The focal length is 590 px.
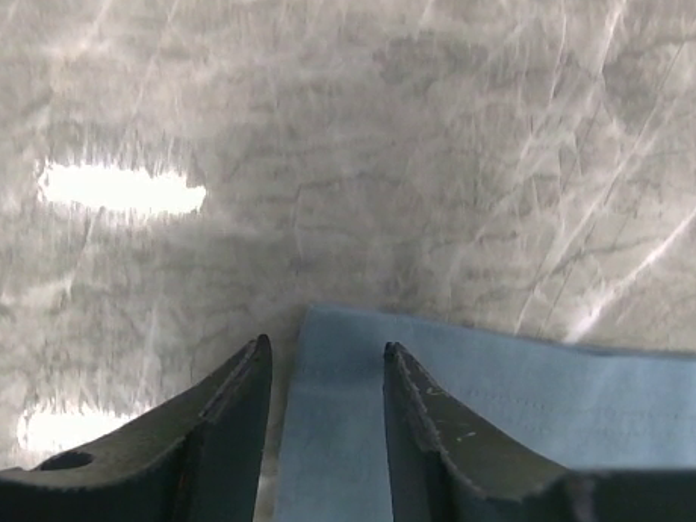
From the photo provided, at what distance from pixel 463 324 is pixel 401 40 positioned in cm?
7.5

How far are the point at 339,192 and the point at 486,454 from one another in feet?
0.282

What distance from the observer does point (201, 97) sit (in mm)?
141

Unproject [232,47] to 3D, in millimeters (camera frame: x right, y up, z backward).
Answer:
(-27, 50, -141)

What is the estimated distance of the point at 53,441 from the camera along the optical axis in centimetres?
14.7

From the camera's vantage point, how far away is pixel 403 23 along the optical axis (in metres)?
0.146

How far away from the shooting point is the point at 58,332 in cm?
14.3

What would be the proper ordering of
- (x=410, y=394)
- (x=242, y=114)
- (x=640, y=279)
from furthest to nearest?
(x=640, y=279) → (x=242, y=114) → (x=410, y=394)

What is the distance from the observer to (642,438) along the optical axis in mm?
175

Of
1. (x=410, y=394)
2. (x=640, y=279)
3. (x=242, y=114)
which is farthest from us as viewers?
(x=640, y=279)

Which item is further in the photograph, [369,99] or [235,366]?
[369,99]

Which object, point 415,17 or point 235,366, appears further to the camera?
point 415,17

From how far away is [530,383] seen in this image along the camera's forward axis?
167 millimetres

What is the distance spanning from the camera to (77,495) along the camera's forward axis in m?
0.046

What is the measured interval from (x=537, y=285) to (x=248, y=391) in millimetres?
87

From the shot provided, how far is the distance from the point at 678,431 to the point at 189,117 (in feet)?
0.548

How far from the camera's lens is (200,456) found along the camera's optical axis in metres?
0.081

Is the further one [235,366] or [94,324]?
[94,324]

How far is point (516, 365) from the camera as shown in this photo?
165mm

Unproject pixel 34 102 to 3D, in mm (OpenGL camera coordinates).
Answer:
(-72, 36, -135)

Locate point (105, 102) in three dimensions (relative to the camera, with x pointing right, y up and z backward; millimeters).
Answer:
(-56, 37, -138)

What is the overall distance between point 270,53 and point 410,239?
57 millimetres

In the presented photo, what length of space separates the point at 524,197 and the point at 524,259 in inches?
0.66
